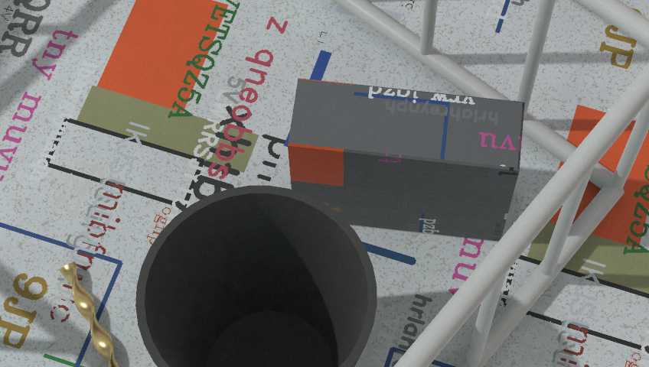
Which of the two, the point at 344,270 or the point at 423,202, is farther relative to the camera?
the point at 423,202

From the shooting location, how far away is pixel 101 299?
566mm

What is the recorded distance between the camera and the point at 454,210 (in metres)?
0.551

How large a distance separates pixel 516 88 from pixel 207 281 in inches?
6.69

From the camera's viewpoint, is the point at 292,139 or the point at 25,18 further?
the point at 25,18

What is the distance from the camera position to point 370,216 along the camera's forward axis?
56.7 cm

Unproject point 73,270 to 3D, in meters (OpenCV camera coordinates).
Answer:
(-0.101, 0.035, 0.564)

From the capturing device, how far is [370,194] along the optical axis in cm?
54.7

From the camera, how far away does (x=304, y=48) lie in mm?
613

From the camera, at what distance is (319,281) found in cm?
52.2

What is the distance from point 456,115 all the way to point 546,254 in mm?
69

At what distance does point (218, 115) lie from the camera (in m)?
0.600

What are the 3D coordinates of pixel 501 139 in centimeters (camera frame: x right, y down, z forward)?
(6.5, -1.6, 51.5)

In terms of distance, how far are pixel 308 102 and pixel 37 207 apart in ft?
0.442

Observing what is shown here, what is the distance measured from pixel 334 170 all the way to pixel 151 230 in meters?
0.092

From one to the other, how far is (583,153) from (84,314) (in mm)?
217

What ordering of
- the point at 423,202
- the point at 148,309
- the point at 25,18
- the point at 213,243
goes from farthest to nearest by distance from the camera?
the point at 25,18 > the point at 423,202 > the point at 213,243 > the point at 148,309

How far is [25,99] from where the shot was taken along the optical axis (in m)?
0.604

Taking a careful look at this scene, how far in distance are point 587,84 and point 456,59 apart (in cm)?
5.7

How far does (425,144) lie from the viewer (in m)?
0.515

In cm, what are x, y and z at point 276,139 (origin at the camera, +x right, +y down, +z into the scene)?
(-2.0, -1.9, 59.5)

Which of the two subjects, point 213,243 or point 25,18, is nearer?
point 213,243

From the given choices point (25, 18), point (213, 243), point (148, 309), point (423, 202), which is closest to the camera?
point (148, 309)
